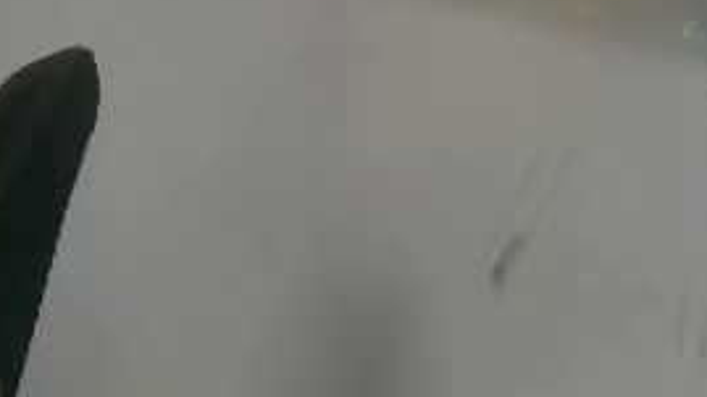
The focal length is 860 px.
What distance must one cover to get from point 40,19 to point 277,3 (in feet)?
0.253

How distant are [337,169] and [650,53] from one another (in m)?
0.099

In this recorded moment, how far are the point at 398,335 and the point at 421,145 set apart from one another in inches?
2.15

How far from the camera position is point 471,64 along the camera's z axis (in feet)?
0.834

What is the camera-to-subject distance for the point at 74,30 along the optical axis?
10.55 inches

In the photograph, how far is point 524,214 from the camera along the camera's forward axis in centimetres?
23.6

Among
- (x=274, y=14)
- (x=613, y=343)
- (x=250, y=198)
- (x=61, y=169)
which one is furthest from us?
(x=274, y=14)

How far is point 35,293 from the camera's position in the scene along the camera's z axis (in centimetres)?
9.8

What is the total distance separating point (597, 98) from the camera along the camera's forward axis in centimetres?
24.8

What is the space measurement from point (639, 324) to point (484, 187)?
54 millimetres

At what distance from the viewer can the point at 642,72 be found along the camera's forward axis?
250 millimetres

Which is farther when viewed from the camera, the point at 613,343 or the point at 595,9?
the point at 595,9

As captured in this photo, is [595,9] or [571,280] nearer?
[571,280]

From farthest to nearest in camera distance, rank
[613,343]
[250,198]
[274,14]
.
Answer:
[274,14]
[250,198]
[613,343]

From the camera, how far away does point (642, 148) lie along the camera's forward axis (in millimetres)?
241

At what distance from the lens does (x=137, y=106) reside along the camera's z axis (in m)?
0.256

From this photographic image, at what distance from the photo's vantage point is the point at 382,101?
0.825 ft

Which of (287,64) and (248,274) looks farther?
(287,64)

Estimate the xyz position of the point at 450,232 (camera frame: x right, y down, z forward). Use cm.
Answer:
(2.6, 0.9, 23.5)

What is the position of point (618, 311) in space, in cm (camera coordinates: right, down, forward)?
(6.9, 2.9, 22.5)

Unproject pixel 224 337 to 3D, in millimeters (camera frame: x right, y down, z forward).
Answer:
(-34, 36, 229)

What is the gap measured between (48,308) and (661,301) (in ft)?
0.536

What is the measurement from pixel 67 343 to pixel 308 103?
0.094 meters
